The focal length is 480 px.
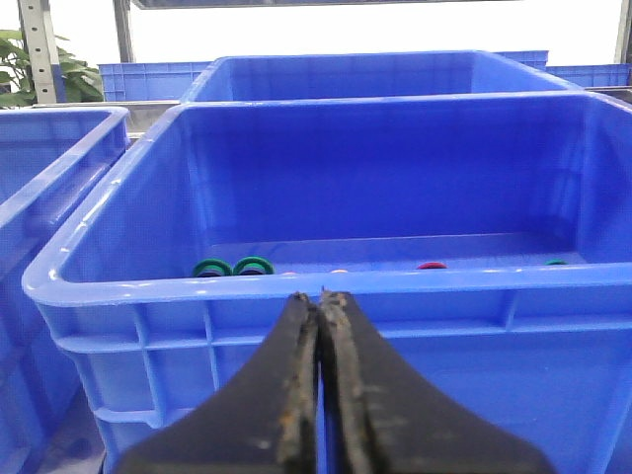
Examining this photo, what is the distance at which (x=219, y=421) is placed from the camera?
2.58 inches

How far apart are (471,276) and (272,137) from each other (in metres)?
0.33

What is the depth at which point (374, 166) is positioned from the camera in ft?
1.69

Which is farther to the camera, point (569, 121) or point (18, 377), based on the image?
point (569, 121)

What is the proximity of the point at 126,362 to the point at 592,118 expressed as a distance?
468 mm

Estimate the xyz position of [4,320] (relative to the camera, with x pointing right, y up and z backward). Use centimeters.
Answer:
(-17.3, -5.8, -27.1)

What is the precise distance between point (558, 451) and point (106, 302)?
9.71 inches

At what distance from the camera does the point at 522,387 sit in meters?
0.24

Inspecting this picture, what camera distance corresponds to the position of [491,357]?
0.23 m

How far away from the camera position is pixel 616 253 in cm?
45.3

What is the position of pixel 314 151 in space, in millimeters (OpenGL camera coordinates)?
(-2, 66, -504)

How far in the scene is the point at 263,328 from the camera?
21.8 cm

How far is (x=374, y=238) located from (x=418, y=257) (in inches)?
2.23

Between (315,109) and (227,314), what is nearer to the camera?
(227,314)

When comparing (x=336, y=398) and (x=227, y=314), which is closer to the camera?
(x=336, y=398)

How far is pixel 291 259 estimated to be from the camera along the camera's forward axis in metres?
0.52

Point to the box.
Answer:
[326, 290]

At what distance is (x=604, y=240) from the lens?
0.47 meters
